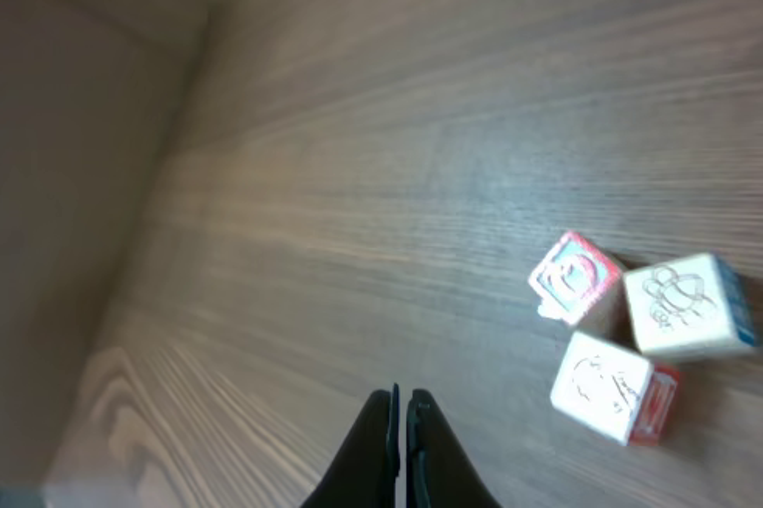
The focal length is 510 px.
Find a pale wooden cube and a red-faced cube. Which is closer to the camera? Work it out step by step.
Pale wooden cube: pixel (690, 319), depth ≈ 16.7 cm
Red-faced cube: pixel (577, 278), depth ≈ 20.1 cm
Depths: 16.7 < 20.1
Closer to the camera: pale wooden cube
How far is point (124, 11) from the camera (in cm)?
75.7
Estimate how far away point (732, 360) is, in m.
0.180
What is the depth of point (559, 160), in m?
0.258
